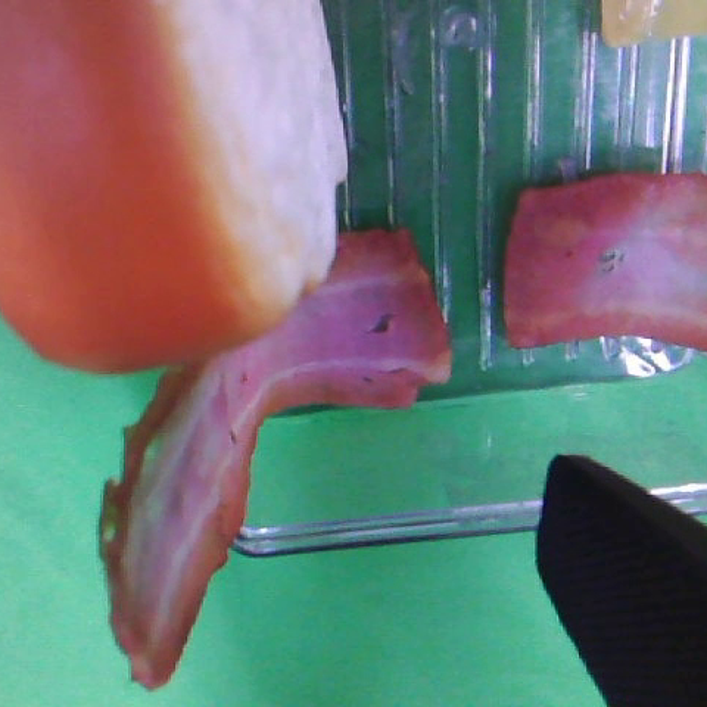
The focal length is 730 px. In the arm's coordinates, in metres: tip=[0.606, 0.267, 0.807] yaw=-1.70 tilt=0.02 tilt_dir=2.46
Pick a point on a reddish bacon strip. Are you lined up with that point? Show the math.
Reddish bacon strip: pixel (364, 339)
Where the gripper would land: (248, 394)
Offset right in the image ≈ 0.030 m
Offset up in the image ≈ 0.000 m
Image right, in the arm's axes = (cos(yaw), sin(yaw)) = (cos(-1.70), sin(-1.70)) = (-0.129, -0.992)
Image up, in the arm's axes = (-sin(yaw), cos(yaw)) = (0.992, -0.129)
Move = offset right × image right + offset up × image up = 0.030 × (-0.129, -0.992) + 0.000 × (0.992, -0.129) = (-0.004, -0.030) m
Goal = tip + move = (0.606, 0.267) + (-0.004, -0.030) = (0.602, 0.237) m
Length of the move = √((-0.004)² + (-0.030)²) = 0.030 m
Lined up (within 0.02 m)? 0.030 ≥ 0.02, so no
